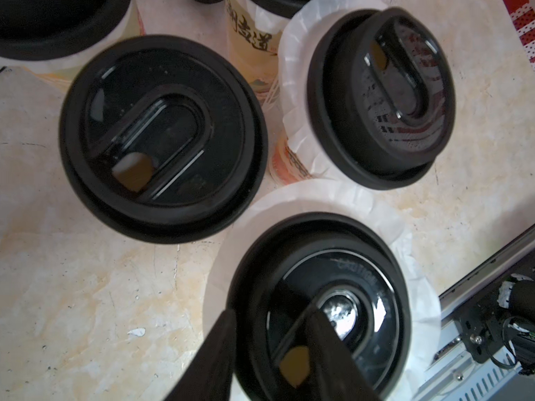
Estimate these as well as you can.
Left/right direction to push the leak-proof paper at (331, 198) to the milk tea cup at (250, 54): left.
direction to move the black lid at (331, 257) to reach the milk tea cup at (250, 54), left or right: left
toward the black lid at (331, 257), the camera-relative depth direction for the milk tea cup at (250, 54): closer
Pushing the milk tea cup at (250, 54) to the leak-proof paper at (331, 198) moves it, in depth from the camera, closer
Sliding the milk tea cup at (250, 54) over to the black lid at (331, 257) would move it in the image in this vertical direction: down.
